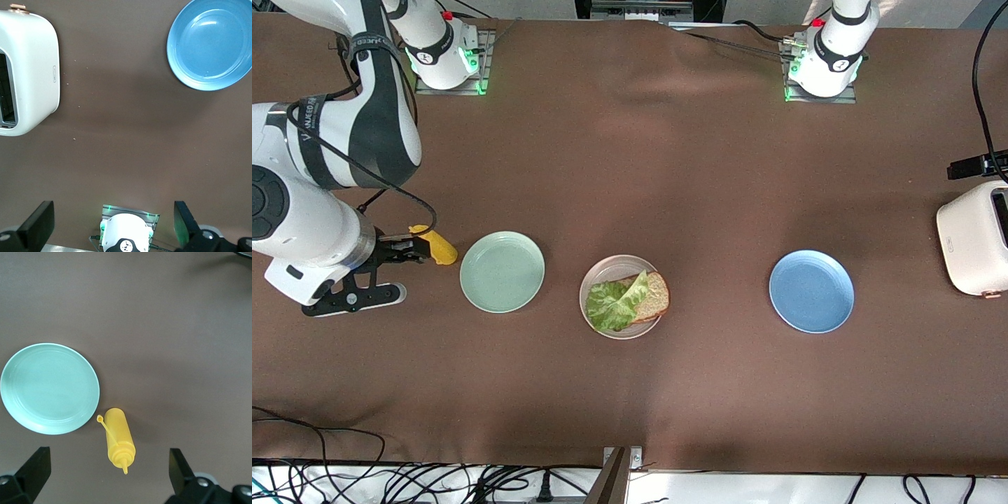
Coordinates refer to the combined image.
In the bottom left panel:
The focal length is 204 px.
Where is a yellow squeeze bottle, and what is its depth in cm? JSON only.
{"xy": [119, 438], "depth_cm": 34.9}
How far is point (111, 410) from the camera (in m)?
0.458
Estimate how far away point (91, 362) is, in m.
0.434
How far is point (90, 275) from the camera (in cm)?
38.8
